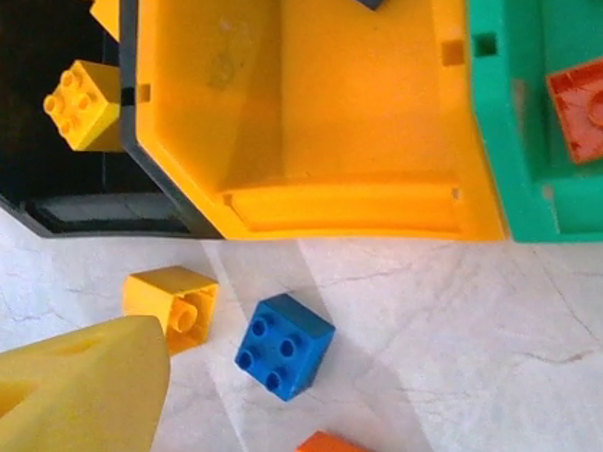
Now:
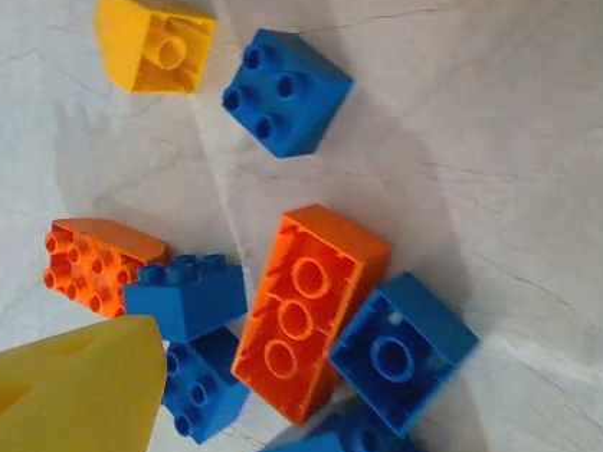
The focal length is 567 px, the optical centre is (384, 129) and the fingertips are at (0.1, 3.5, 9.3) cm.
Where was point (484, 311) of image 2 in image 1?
out of view
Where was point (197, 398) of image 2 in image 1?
out of view
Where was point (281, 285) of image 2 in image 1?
out of view
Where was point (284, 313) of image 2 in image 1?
out of view
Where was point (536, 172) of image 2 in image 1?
[479, 389]
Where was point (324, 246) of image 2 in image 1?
out of view
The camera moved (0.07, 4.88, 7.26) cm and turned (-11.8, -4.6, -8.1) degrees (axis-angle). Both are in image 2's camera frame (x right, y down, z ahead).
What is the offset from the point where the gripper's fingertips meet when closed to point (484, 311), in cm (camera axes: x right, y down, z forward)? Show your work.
Same point in image 1: out of view, so can't triangulate
Depth by eye ≈ 17.3 cm
Right of the camera = (x − centre x) × depth / focal length = (484 − 384) × 17.3 / 567 = 3.1 cm
Down from the camera = (y − centre y) × depth / focal length = (311 − 129) × 17.3 / 567 = 5.6 cm
From the fingertips = (right, down, depth) − fingertips = (3.1, 5.6, 17.3) − (0.1, 3.5, 9.3) = (3.0, 2.1, 8.0) cm
Is that point where the fingertips would close? no
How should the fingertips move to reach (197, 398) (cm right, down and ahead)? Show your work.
Same point in image 1: out of view, so can't triangulate
Depth by eye ≈ 20.5 cm
Right of the camera = (x − centre x) × depth / focal length = (197 − 384) × 20.5 / 567 = -6.8 cm
Down from the camera = (y − centre y) × depth / focal length = (398 − 129) × 20.5 / 567 = 9.7 cm
From the fingertips = (right, down, depth) − fingertips = (-6.8, 9.7, 20.5) − (0.1, 3.5, 9.3) = (-6.9, 6.2, 11.2) cm
Is that point where the fingertips would close? no
